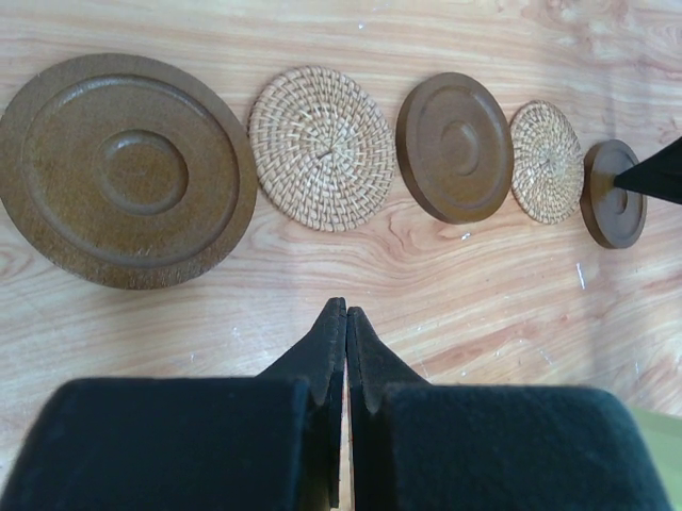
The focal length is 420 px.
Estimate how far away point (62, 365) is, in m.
0.183
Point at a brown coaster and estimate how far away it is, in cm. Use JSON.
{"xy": [129, 183], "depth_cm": 19.3}
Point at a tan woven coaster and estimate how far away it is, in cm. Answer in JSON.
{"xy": [323, 146], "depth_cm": 24.7}
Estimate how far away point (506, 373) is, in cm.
33.4
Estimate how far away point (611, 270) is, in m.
0.419
